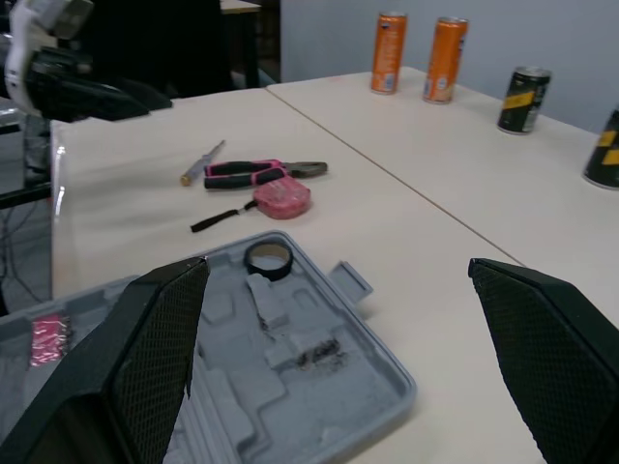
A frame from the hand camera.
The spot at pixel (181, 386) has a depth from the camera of 8.3 centimeters.
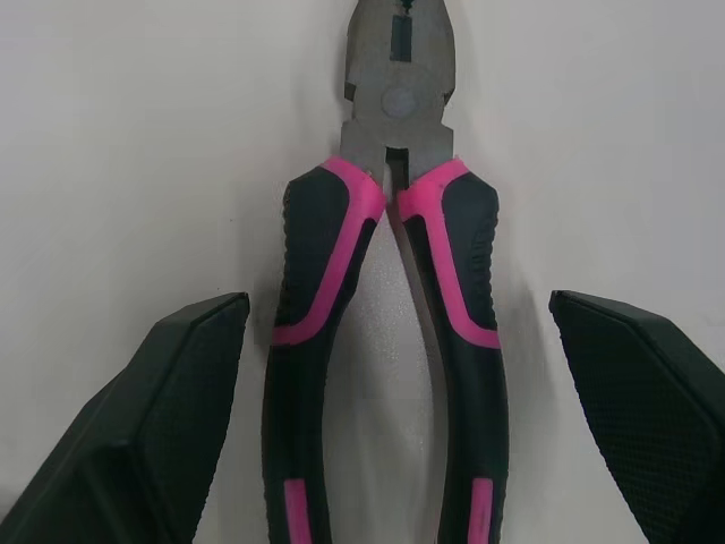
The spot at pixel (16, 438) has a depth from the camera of 9.8 centimeters.
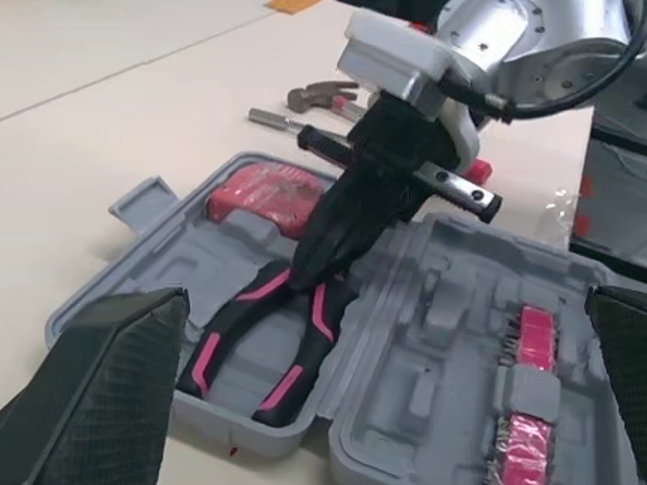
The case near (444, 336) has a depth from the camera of 28.8 centimeters.
